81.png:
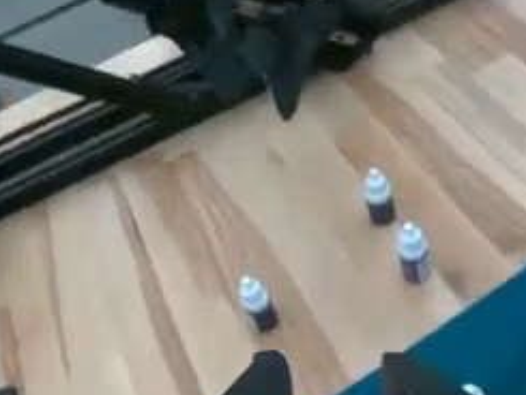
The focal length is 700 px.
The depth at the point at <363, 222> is 52 cm.
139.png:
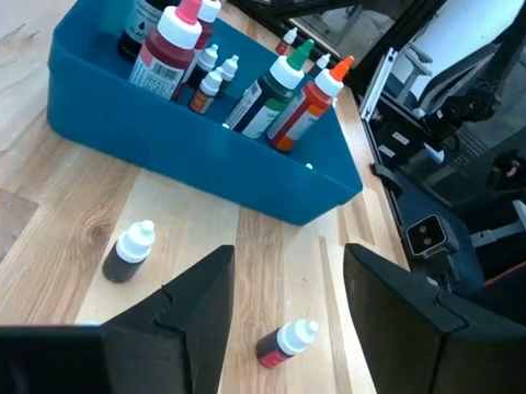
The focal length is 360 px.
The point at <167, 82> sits 26 cm from the camera.
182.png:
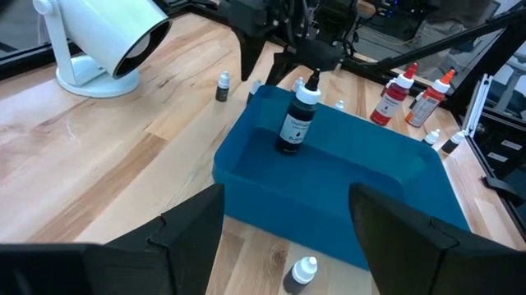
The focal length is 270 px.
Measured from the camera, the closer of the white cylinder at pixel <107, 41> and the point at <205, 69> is the white cylinder at pixel <107, 41>.
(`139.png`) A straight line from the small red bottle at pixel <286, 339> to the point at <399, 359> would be 15 cm long.
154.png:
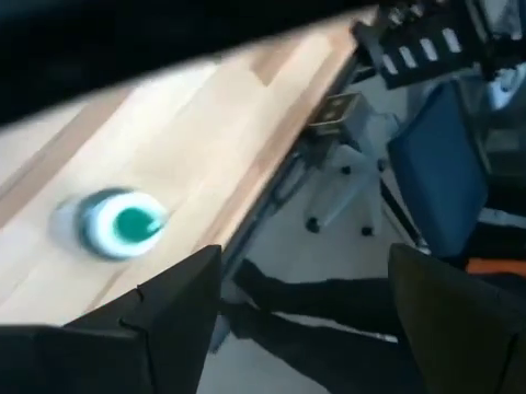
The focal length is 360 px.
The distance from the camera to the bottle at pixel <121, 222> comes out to 23 cm.
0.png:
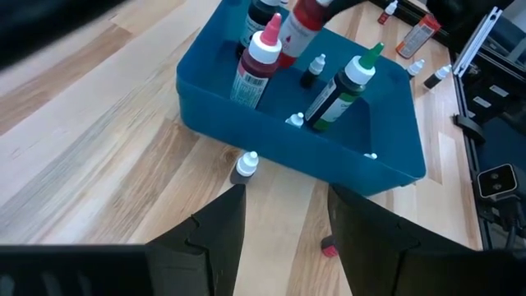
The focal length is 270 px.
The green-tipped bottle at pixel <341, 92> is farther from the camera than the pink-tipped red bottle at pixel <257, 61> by 4 cm.
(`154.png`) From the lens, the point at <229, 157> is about 30 cm away.
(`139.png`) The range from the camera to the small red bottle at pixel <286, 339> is 21 cm.
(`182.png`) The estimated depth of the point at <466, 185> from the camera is 44 cm.
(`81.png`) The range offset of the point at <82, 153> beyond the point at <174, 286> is 12 cm.
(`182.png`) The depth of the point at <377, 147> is 38 cm.
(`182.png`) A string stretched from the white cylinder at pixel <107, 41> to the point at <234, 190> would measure 23 cm.
